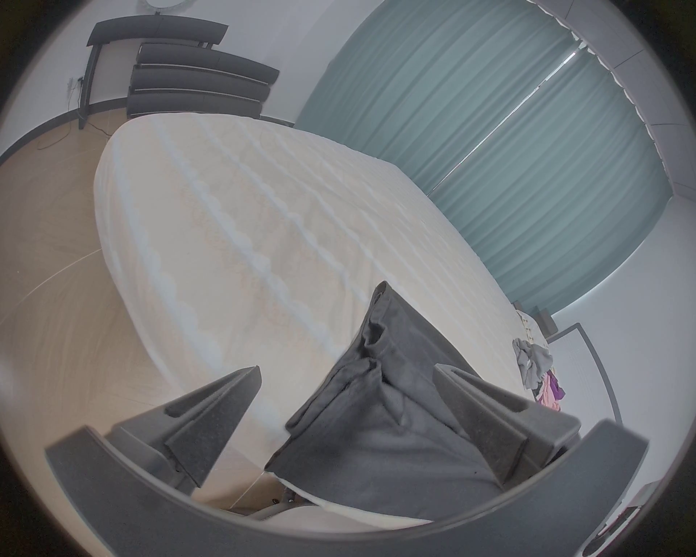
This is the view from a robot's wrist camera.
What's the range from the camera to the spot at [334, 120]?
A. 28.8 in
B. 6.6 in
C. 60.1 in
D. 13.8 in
C.
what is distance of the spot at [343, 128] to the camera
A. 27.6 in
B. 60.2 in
B.
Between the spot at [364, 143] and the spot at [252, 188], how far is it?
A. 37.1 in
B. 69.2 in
B.
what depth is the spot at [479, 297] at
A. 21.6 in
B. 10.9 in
A.
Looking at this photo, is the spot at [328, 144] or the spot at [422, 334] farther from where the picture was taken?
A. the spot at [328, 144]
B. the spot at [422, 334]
A.
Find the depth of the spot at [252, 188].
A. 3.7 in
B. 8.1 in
B.
